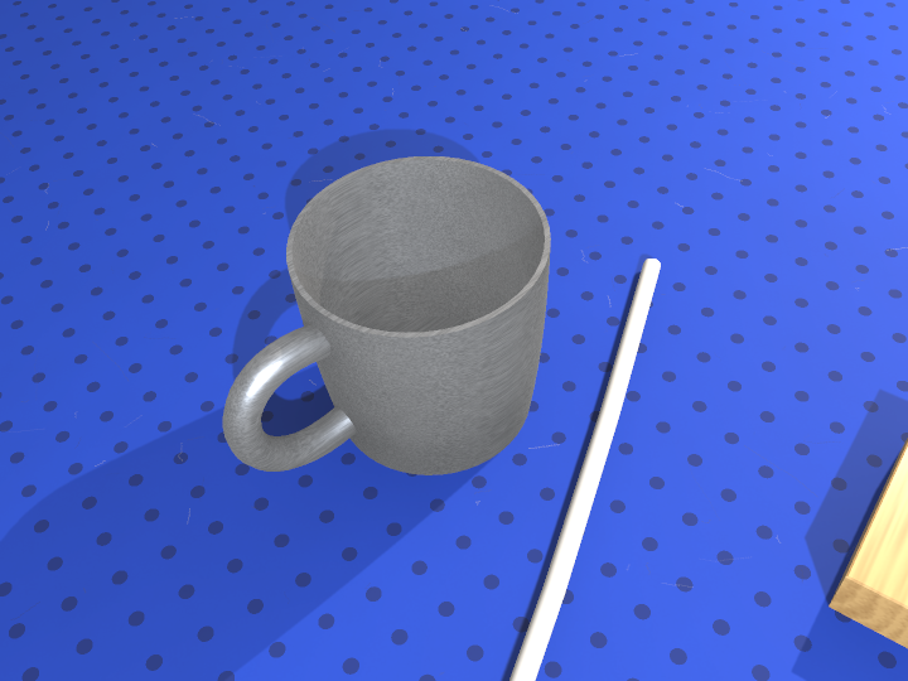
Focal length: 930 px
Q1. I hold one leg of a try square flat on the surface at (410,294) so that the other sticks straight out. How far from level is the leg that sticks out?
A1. 6°

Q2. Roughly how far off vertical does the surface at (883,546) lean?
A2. 90°

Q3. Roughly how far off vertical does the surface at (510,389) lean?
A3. 4°

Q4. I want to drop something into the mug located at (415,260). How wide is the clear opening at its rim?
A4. 69 millimetres

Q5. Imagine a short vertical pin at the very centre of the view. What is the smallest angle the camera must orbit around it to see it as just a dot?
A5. 41°

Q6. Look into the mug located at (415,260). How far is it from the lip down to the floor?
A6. 64 millimetres

